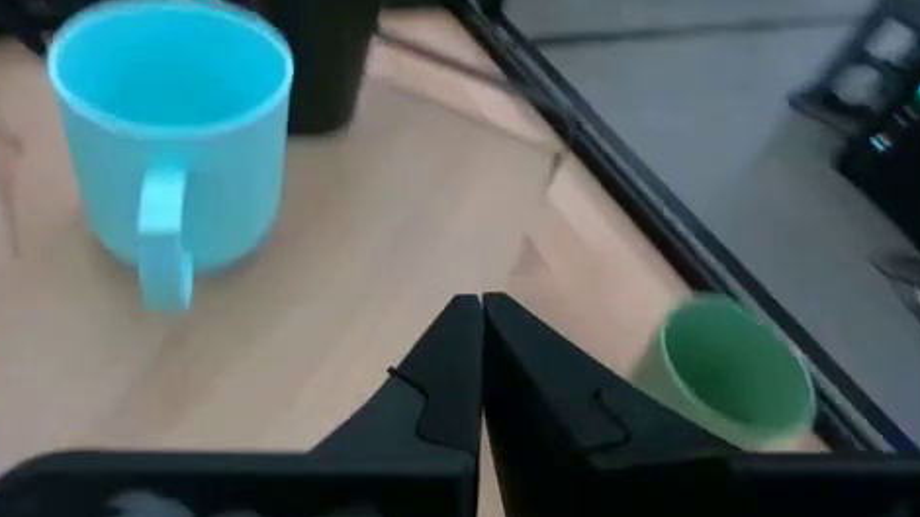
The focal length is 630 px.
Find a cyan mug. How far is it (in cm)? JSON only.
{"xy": [167, 63], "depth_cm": 27.4}
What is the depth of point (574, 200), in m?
0.600
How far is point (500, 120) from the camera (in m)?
0.665
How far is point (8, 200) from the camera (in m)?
0.461
